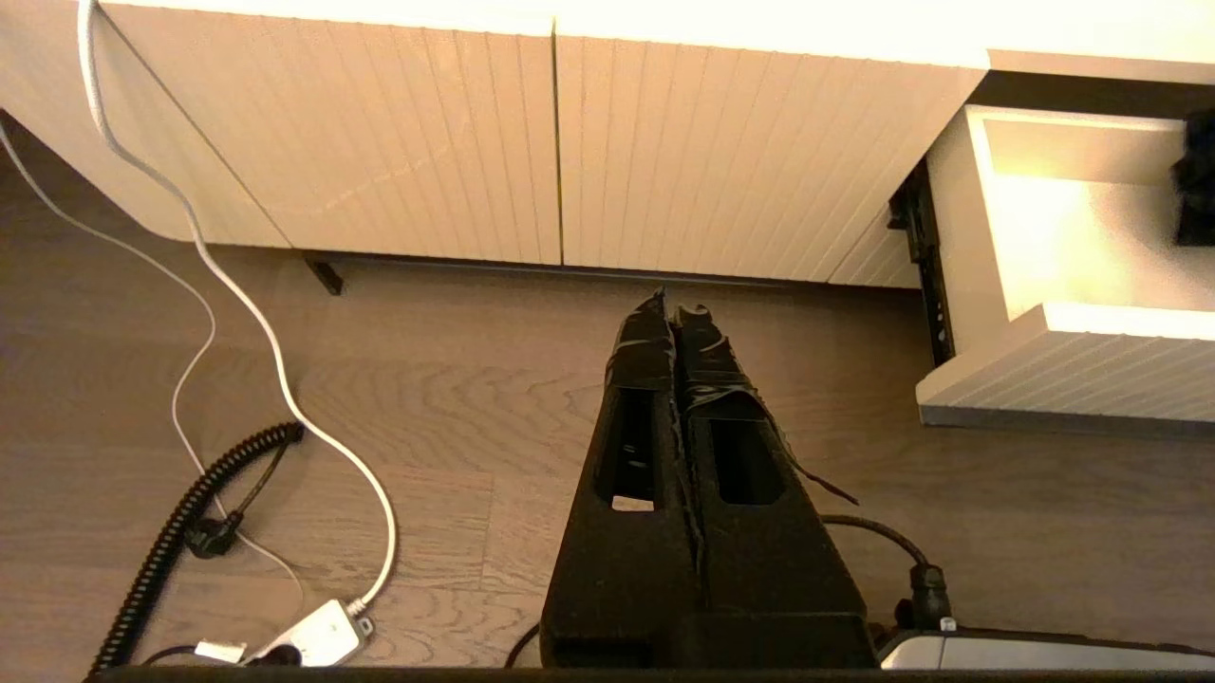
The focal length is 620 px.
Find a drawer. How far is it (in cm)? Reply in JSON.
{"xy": [1048, 349], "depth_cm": 37.0}
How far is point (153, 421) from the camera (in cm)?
75.3
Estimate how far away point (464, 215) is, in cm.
61.2
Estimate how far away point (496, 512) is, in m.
0.730
